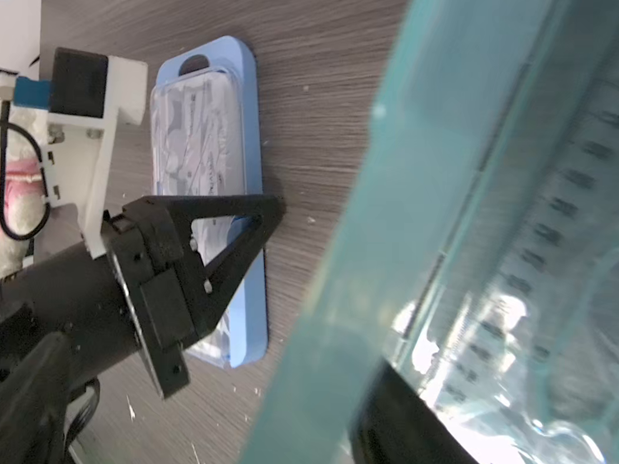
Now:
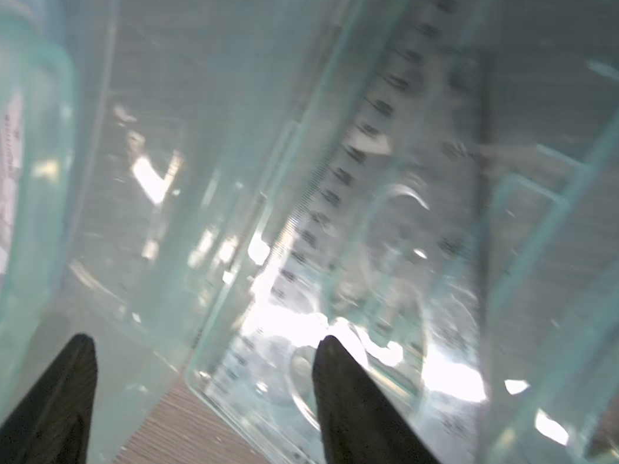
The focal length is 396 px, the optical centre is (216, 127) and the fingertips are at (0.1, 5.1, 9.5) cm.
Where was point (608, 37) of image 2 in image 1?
out of view
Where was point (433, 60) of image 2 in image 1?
out of view
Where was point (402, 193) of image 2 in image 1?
out of view
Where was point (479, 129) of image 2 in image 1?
out of view
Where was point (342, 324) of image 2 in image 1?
[566, 432]
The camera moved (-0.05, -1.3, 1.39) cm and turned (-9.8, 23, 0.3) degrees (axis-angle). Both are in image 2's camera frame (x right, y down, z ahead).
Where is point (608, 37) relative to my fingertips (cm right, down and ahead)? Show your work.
Match in image 1: out of view, so can't triangulate
Depth by eye ~ 12.9 cm
Right of the camera ~ 12.8 cm
Down from the camera ~ -2.7 cm
From the fingertips = (right, down, depth) - fingertips = (12.8, -2.7, 12.9) - (0.1, 5.1, 9.5) = (12.7, -7.8, 3.4) cm
If I closed now, would that point be between the fingertips? no
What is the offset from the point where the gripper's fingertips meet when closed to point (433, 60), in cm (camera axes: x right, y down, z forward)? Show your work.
Match in image 1: out of view, so can't triangulate
Depth by eye ~ 15.2 cm
Right of the camera ~ 8.4 cm
Down from the camera ~ -2.4 cm
From the fingertips = (right, down, depth) - fingertips = (8.4, -2.4, 15.2) - (0.1, 5.1, 9.5) = (8.3, -7.5, 5.7) cm
If I closed now, would that point be between the fingertips? no
